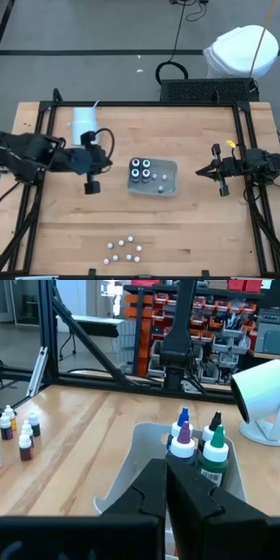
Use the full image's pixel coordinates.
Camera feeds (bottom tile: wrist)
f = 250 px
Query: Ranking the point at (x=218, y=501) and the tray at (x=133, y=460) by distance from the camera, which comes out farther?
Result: the tray at (x=133, y=460)
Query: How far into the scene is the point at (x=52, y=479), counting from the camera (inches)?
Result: 14.4 inches
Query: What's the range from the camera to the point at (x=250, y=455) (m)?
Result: 0.470 metres
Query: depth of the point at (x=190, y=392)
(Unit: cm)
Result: 71.6 centimetres
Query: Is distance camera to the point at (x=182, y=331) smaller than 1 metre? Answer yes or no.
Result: yes
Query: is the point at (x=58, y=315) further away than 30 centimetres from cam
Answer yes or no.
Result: yes
